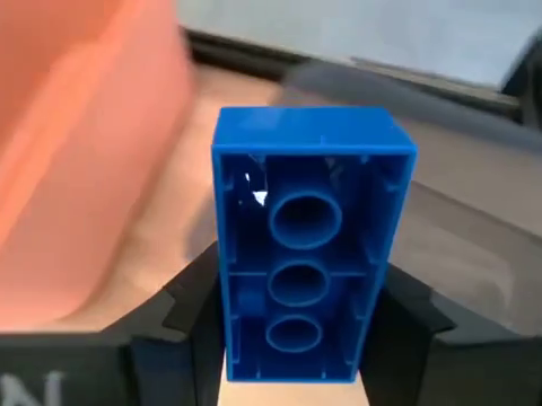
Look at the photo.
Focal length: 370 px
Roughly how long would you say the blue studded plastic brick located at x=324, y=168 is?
Looks like 6.8 centimetres.
